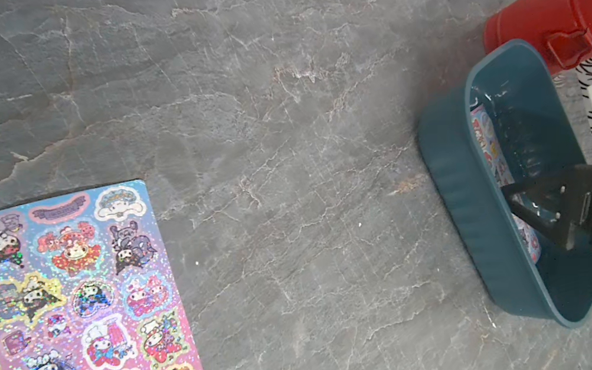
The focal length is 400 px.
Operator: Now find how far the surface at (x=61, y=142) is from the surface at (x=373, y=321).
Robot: ~0.244 m
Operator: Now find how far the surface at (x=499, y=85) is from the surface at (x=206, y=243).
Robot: ~0.353 m
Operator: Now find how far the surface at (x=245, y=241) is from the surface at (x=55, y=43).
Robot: ~0.154 m
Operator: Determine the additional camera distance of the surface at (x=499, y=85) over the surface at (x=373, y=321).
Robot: ~0.119 m
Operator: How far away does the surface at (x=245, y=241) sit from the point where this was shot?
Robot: ~0.269 m
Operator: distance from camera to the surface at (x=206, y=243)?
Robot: ~0.255 m
